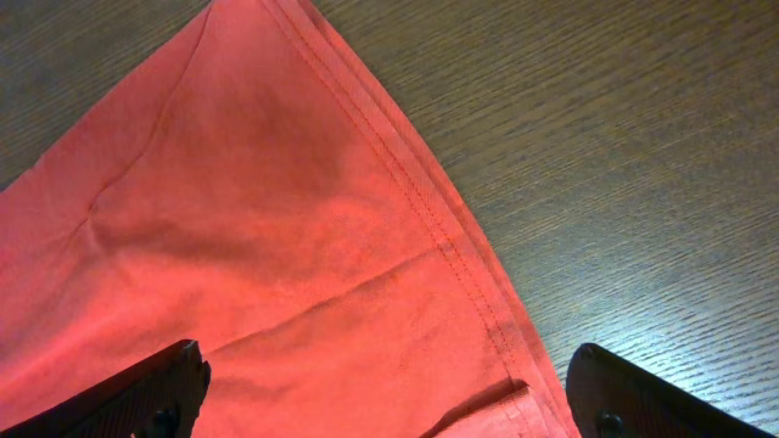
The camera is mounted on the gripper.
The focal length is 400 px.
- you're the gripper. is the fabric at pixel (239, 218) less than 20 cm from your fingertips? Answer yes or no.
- yes
